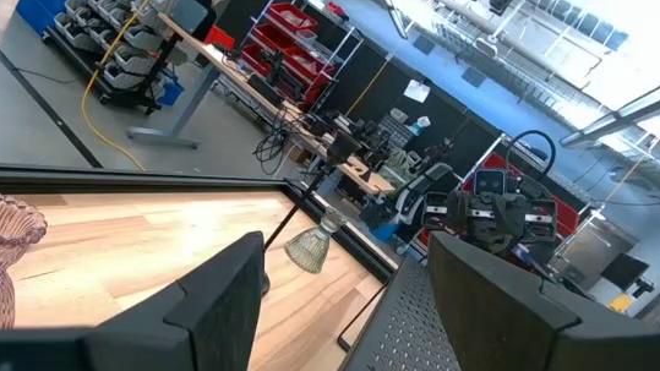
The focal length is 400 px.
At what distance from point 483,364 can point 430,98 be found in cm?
472.5

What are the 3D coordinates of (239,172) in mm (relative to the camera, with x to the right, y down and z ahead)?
(-812, -119, 3506)

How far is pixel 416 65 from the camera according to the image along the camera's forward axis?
15.445 ft

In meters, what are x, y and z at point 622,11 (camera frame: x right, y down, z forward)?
(2.302, -1.370, 3.192)

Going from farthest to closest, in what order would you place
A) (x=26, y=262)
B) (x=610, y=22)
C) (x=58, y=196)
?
(x=610, y=22), (x=58, y=196), (x=26, y=262)

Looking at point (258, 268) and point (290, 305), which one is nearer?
point (258, 268)

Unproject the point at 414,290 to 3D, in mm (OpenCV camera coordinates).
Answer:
(76, 95, 363)

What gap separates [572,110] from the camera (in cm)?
423.7

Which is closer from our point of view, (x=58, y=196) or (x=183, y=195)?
(x=58, y=196)

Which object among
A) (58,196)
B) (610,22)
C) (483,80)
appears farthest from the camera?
(483,80)

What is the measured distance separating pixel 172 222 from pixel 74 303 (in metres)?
0.182

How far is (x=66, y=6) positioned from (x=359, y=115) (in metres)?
2.990

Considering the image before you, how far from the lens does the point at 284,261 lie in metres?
0.570

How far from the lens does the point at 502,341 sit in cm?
7.3

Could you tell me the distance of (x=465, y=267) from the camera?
8.5 cm

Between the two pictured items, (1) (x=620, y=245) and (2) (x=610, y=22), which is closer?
(2) (x=610, y=22)

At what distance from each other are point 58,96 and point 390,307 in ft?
9.344

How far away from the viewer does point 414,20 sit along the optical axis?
185.48 inches

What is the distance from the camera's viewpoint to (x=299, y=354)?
0.412 meters

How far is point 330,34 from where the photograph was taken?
4811mm

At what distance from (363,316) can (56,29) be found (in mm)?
3434

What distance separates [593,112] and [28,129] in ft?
15.807

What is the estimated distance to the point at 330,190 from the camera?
2.597 m
